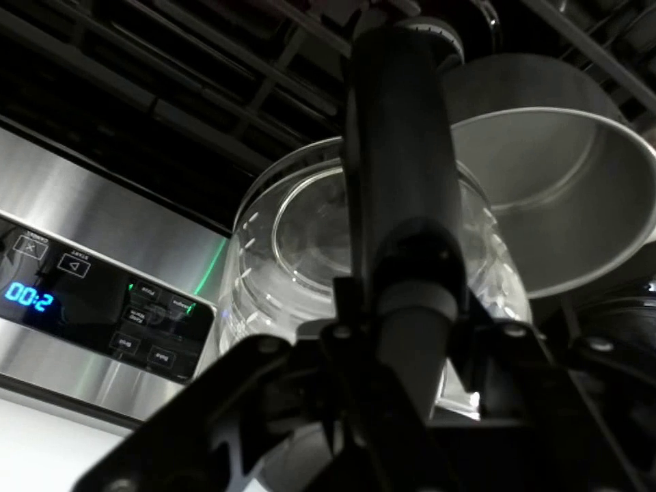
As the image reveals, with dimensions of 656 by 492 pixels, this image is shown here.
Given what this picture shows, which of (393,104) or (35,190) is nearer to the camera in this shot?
(393,104)

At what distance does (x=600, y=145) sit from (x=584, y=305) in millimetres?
221

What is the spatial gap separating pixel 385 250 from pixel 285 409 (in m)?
0.054

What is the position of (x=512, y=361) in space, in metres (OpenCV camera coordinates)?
(0.040, 0.025, 0.109)

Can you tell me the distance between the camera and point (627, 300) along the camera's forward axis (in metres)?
0.533

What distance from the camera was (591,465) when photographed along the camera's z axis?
76 millimetres

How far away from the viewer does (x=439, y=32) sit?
386 mm

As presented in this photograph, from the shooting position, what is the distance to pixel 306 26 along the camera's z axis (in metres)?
0.367

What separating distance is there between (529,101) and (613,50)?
0.473ft

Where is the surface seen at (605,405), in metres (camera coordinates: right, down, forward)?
(0.066, 0.038, 0.121)

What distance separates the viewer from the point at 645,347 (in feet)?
1.934

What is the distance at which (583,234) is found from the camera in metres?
0.408

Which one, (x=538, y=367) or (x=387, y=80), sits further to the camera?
(x=387, y=80)

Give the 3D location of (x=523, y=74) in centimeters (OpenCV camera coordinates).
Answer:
(12.5, -11.0, 32.7)

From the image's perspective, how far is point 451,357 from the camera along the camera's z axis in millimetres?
152

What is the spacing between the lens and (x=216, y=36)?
38.5 cm

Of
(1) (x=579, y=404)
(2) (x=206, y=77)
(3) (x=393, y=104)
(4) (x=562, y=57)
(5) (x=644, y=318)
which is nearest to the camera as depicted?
(1) (x=579, y=404)

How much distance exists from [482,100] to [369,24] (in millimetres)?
120

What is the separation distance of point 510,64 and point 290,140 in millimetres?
191

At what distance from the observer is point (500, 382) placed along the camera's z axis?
4.43 inches

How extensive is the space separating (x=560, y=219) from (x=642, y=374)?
352 millimetres

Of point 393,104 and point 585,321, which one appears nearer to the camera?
point 393,104

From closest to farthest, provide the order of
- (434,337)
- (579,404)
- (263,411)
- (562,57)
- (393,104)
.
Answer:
(579,404) < (263,411) < (434,337) < (393,104) < (562,57)
